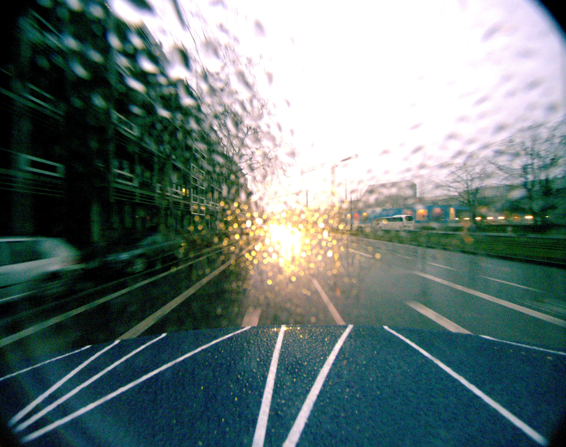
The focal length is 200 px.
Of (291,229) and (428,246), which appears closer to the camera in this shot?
(428,246)

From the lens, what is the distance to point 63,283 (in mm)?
4559

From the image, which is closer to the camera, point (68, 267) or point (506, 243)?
point (68, 267)

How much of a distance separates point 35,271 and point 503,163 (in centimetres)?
4735

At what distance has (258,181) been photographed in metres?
21.4

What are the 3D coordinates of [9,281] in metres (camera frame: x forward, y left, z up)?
(3.65, 5.04, -1.01)

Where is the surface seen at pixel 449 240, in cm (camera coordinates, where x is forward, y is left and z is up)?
(1577, -1314, -116)

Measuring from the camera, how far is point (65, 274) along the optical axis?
4580mm

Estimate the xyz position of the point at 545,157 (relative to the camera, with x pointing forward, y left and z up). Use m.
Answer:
(27.61, -36.31, 9.48)

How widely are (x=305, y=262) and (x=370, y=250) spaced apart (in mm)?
5208

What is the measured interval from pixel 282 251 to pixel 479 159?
134ft

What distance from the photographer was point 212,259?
10148 mm

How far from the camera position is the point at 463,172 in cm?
3562

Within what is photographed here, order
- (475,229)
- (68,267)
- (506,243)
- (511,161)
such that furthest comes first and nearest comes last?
(475,229)
(511,161)
(506,243)
(68,267)

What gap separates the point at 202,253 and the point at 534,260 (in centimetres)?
1517

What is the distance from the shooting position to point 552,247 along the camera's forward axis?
10945mm

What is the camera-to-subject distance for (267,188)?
71.3 ft

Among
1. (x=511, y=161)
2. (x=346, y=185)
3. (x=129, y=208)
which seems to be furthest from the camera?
(x=511, y=161)

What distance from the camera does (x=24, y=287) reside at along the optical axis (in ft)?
12.5

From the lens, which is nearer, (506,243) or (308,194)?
(506,243)

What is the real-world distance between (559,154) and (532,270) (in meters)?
37.2

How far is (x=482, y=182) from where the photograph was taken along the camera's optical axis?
3158 cm

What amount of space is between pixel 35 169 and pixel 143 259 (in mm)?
12149
